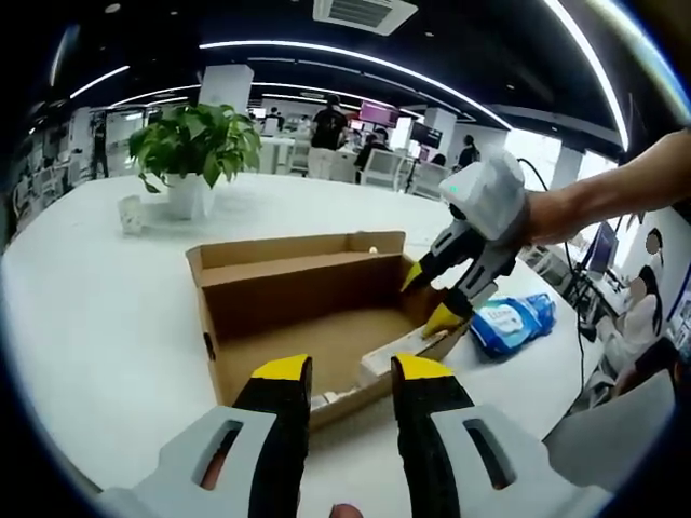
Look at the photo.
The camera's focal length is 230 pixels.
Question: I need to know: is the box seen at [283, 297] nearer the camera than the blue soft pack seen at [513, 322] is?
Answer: yes

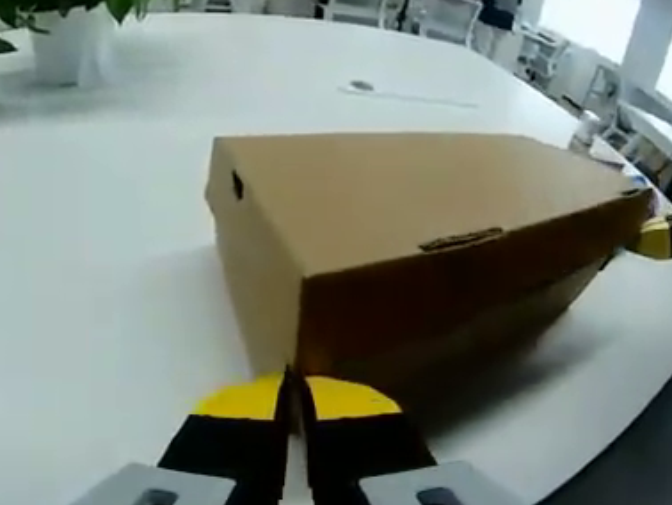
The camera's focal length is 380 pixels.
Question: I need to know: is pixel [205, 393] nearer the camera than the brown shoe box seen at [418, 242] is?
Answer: no

